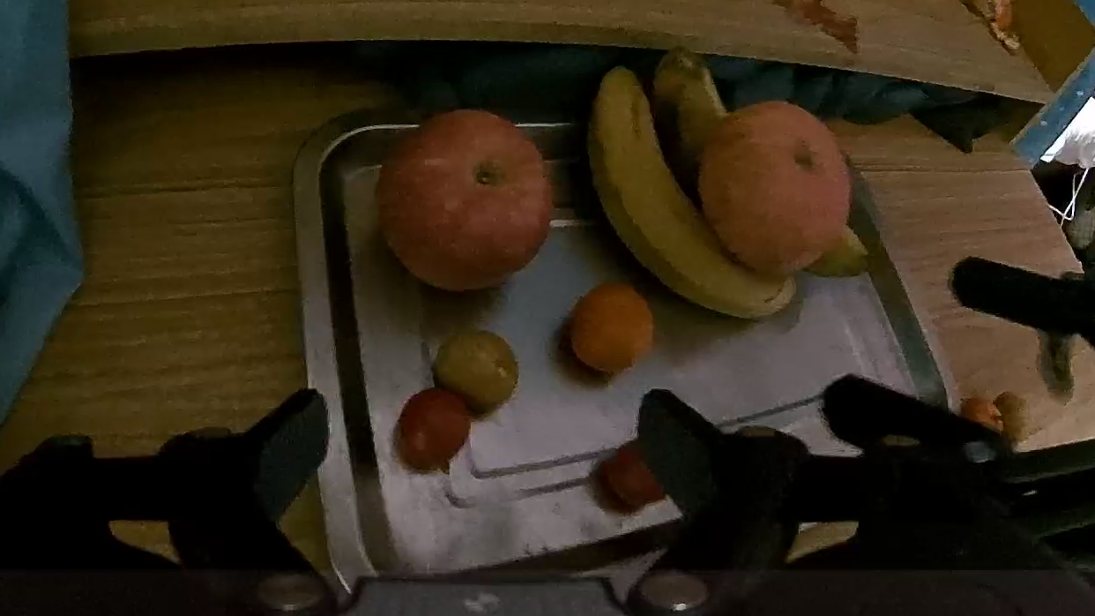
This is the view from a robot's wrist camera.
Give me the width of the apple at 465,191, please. Around 0.06 m across.
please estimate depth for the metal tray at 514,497 Maybe 0.22 m.
